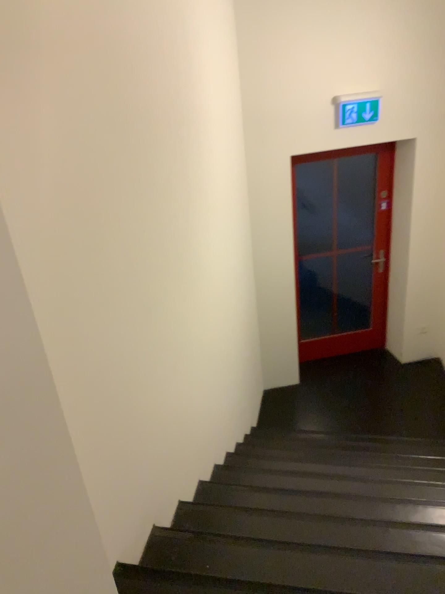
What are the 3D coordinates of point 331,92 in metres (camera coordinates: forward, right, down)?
(3.65, 0.81, -1.46)

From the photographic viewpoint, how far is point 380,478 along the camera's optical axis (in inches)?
101

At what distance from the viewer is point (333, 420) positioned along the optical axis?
13.3ft

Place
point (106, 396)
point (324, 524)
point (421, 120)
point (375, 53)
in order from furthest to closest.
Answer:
point (421, 120), point (375, 53), point (324, 524), point (106, 396)

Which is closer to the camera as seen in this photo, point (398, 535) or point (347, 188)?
point (398, 535)

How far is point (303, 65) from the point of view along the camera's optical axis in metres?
3.54

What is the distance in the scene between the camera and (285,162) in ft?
12.4

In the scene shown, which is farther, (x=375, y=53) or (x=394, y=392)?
(x=394, y=392)

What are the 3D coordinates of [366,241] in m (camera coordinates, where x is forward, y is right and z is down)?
(4.64, 1.36, -0.46)

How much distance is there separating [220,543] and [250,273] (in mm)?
2482

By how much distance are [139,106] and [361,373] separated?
3.71m

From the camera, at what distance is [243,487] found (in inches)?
91.5

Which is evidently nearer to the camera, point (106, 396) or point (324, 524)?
point (106, 396)

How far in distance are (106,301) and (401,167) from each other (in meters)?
3.38

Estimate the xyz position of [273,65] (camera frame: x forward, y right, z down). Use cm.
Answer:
(351, 37, -160)

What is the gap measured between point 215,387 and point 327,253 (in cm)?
228

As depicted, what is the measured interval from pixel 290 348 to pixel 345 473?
6.36 feet

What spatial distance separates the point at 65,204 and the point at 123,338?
19.9 inches

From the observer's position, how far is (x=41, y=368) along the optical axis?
0.78 meters

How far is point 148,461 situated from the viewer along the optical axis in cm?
175

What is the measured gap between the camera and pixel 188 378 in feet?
7.46

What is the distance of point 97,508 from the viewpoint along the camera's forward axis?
4.50ft

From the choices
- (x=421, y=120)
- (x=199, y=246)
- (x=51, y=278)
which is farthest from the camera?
(x=421, y=120)
